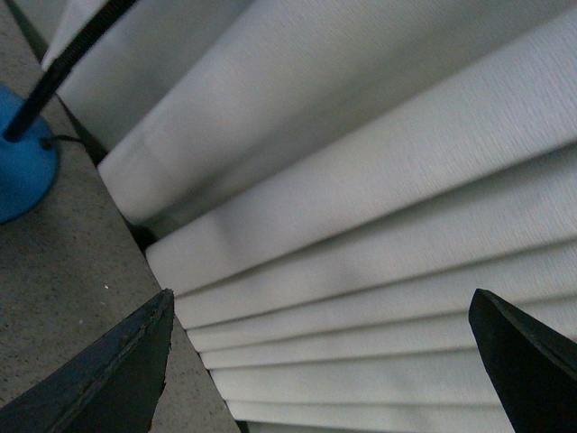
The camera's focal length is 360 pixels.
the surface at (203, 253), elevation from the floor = 0.102 m
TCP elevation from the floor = 0.287 m
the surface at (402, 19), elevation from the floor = 0.316 m
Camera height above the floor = 0.348 m
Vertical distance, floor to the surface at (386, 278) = 0.251 m
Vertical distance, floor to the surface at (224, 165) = 0.151 m
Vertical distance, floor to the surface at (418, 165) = 0.298 m
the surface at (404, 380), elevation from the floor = 0.229 m
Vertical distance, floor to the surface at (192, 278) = 0.068 m
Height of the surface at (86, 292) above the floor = 0.000 m
